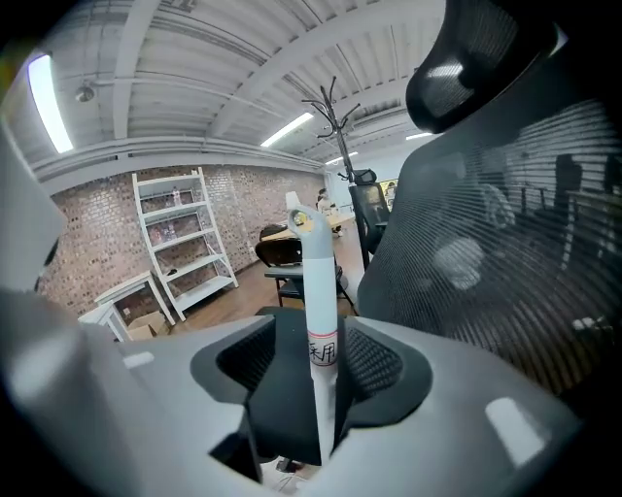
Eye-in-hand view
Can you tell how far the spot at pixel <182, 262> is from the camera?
2.01 metres

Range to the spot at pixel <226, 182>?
2.77 metres

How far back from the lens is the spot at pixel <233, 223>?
2.89 metres

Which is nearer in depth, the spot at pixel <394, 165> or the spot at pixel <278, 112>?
the spot at pixel <278, 112>

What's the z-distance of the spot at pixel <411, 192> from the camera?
0.26 metres

